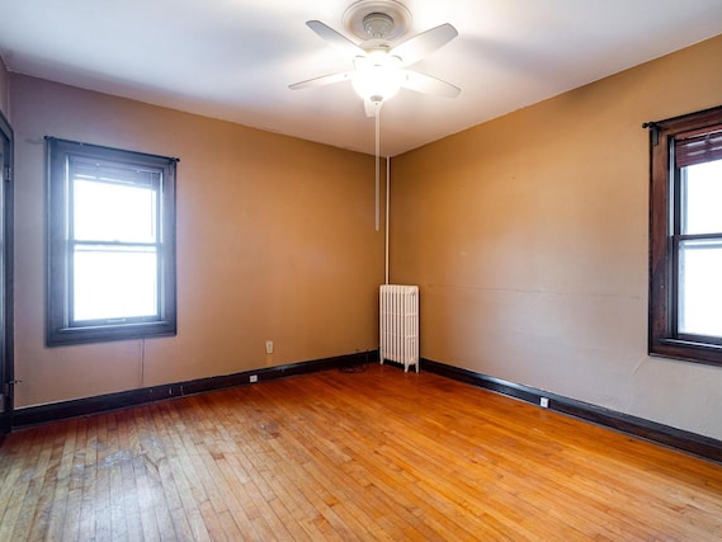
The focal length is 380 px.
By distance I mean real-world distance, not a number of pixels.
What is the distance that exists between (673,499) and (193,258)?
13.2 feet

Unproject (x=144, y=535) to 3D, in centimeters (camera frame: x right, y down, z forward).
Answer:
(-102, 125, 182)

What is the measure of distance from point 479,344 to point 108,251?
11.9ft

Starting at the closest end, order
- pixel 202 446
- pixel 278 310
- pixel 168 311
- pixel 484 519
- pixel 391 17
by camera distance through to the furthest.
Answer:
1. pixel 484 519
2. pixel 391 17
3. pixel 202 446
4. pixel 168 311
5. pixel 278 310

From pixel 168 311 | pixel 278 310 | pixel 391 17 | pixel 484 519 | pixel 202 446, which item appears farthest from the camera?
pixel 278 310

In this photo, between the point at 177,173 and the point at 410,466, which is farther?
the point at 177,173

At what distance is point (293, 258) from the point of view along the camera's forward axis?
172 inches

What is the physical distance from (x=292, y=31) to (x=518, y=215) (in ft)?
8.08

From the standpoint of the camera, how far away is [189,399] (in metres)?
3.62

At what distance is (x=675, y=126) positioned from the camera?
2.53m

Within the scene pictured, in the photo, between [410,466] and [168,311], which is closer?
[410,466]

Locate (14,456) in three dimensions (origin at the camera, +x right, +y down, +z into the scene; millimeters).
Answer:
(-2274, 1219, 2565)

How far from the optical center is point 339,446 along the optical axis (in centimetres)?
266

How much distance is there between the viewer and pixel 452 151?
4223 mm

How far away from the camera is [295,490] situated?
2.15 meters

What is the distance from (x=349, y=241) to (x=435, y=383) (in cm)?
201

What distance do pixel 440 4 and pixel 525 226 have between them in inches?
81.7

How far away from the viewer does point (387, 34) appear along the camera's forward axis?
2.38 metres

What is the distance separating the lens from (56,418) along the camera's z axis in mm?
3122

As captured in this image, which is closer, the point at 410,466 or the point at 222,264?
the point at 410,466

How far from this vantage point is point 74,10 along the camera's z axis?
227cm

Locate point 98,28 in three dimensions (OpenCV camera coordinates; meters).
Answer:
(-1.65, -1.52, 2.43)

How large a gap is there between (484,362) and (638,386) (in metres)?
1.39
